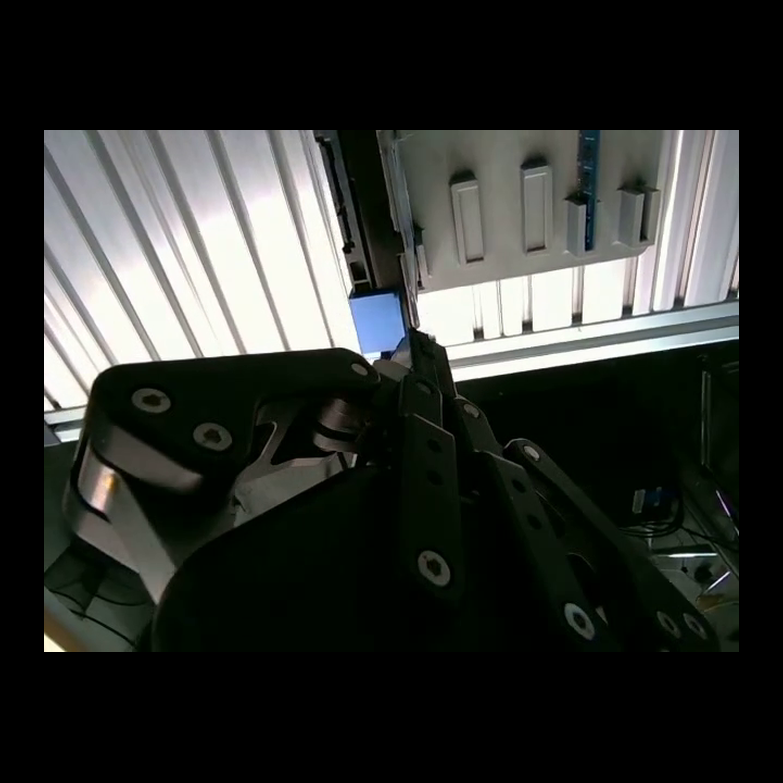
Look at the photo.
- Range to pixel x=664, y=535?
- 1.10 m
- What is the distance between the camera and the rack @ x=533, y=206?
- 0.29 m
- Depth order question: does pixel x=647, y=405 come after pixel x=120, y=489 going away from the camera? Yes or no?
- yes
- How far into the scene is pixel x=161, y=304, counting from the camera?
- 0.35 m
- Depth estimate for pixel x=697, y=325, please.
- 0.34 m
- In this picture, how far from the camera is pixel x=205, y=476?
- 0.07 m
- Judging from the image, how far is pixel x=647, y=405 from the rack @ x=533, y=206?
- 1.19 m
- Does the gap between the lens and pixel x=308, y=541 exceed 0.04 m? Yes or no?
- yes
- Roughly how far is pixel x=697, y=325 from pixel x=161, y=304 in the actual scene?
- 0.43 m
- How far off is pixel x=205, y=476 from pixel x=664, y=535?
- 1.32 m
